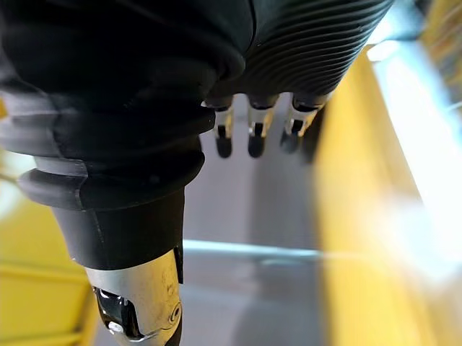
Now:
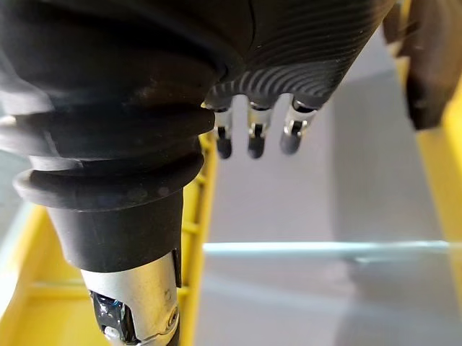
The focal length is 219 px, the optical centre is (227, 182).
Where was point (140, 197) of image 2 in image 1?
on the gripper
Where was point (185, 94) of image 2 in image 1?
on the gripper
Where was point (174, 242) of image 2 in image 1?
on the gripper
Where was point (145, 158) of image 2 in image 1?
on the gripper
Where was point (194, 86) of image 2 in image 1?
on the gripper
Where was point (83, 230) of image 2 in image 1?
on the gripper
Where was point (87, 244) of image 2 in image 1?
on the gripper
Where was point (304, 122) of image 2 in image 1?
on the gripper
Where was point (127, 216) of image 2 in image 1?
on the gripper
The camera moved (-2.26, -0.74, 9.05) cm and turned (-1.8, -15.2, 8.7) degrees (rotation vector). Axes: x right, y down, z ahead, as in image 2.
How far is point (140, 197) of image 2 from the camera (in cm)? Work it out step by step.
Match in image 1: it moves with the camera, so can't triangulate
Estimated depth ~ 5.9 cm
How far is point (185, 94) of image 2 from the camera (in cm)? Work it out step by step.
Match in image 1: it moves with the camera, so can't triangulate
Estimated depth ~ 6.1 cm
